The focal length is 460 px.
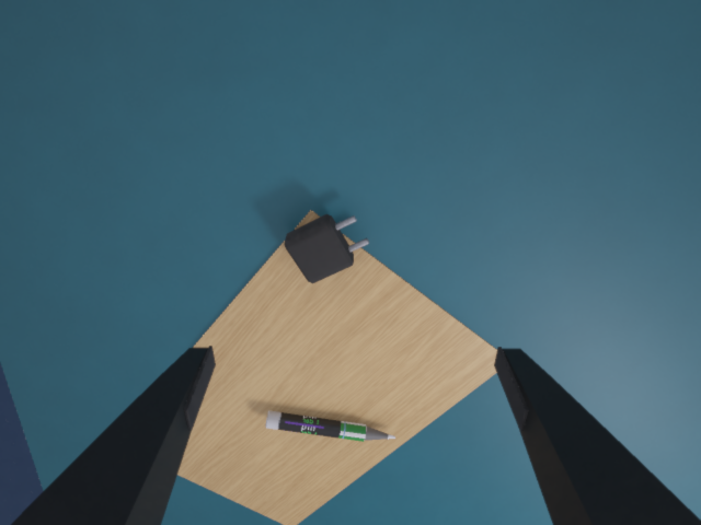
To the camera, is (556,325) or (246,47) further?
(556,325)

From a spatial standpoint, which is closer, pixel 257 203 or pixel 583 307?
pixel 257 203

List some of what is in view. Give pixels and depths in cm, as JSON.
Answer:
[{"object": "charger", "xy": [322, 247], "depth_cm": 30.8}, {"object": "marker", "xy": [323, 427], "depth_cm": 40.3}]

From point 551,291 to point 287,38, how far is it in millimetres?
257

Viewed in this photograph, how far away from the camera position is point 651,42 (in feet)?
0.877

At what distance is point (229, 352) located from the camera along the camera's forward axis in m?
0.378

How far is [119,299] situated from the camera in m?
0.354

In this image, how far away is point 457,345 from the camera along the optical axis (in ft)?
1.229

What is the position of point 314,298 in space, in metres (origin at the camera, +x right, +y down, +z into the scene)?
(-0.027, 0.027, 0.352)

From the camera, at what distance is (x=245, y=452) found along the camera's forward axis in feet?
1.435

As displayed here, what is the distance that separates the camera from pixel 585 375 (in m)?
0.393

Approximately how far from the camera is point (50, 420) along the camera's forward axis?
0.419 m

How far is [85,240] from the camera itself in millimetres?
329

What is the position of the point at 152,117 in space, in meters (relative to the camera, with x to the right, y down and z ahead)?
(-0.123, -0.091, 0.288)

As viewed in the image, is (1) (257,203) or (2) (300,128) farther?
(1) (257,203)

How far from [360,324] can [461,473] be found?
20.9cm

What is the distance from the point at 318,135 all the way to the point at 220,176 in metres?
0.071

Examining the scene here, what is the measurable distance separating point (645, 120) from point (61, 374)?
0.479 meters
